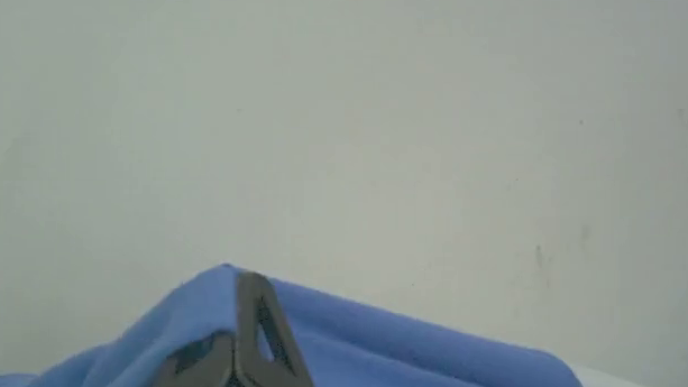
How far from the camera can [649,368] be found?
1.056ft

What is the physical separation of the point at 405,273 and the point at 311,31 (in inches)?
4.49

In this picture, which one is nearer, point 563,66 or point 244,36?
point 244,36

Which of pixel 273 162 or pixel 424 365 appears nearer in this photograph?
pixel 424 365

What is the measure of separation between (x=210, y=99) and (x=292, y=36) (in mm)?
35

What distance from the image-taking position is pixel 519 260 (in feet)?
0.860

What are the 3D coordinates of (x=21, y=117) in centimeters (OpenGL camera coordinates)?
(-11.1, 2.7, -17.6)

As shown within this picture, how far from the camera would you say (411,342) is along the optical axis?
0.145m

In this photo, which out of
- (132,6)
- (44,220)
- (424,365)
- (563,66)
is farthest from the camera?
(563,66)

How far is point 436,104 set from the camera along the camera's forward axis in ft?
0.830

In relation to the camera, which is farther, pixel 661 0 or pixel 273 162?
pixel 661 0

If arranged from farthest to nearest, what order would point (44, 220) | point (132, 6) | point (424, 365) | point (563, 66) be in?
point (563, 66), point (44, 220), point (132, 6), point (424, 365)

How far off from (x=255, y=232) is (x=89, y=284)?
0.072 metres

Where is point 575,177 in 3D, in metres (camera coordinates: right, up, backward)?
(0.138, 0.009, -0.363)

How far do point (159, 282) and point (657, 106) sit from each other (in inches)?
13.08

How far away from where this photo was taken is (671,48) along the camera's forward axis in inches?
14.56

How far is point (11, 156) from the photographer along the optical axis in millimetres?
182

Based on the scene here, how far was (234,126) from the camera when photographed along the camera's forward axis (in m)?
0.198

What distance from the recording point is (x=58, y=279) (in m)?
0.209

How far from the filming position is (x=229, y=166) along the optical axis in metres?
0.205

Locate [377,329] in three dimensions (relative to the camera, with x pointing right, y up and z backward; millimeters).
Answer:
(8, -34, -139)

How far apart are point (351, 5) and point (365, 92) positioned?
31mm

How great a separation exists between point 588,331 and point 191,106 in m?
0.227
